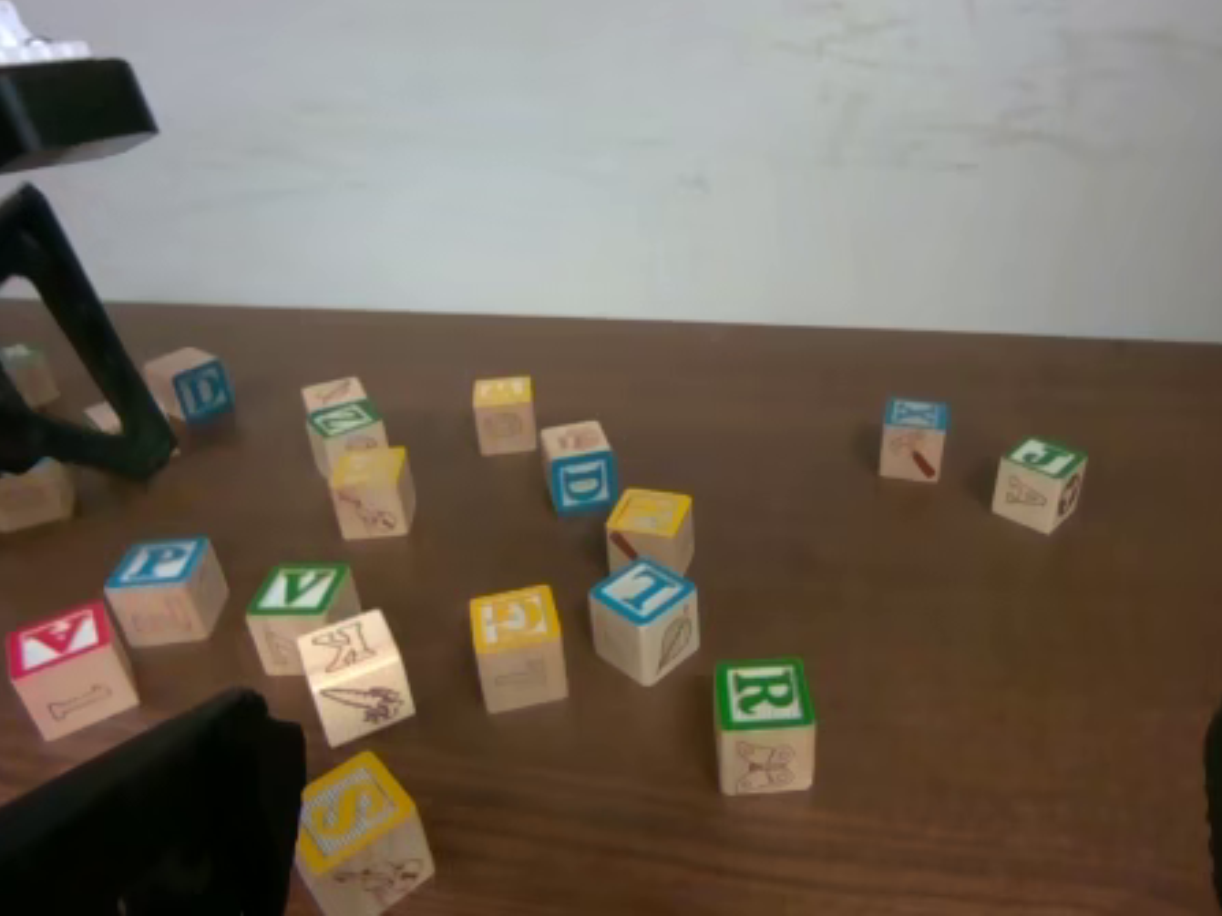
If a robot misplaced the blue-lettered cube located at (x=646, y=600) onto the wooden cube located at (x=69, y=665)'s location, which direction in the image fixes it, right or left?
Right
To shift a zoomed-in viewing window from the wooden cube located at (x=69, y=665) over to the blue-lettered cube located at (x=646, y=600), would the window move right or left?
Right
